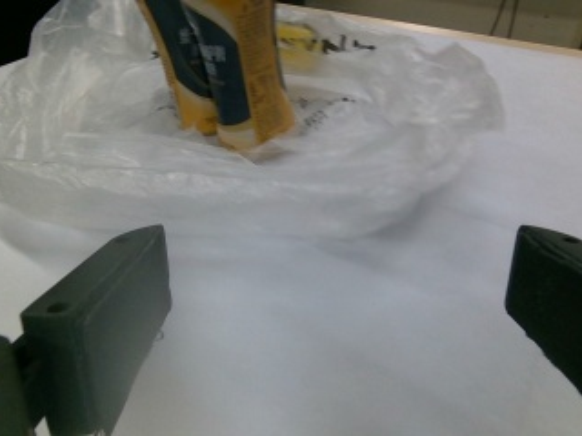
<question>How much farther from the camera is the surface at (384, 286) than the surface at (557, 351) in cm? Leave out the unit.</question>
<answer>12.2</answer>
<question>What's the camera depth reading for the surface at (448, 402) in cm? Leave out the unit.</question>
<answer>15.9</answer>
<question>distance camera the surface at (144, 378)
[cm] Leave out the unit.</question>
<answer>18.2</answer>
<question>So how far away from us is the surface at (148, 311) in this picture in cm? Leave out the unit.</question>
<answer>8.7</answer>
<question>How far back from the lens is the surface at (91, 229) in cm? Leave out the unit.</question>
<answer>26.4</answer>
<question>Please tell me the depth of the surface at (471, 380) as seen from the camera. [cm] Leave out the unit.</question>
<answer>16.4</answer>
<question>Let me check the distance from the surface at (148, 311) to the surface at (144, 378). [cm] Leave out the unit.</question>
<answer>11.4</answer>
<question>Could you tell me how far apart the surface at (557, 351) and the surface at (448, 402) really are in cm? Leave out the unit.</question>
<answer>9.1</answer>
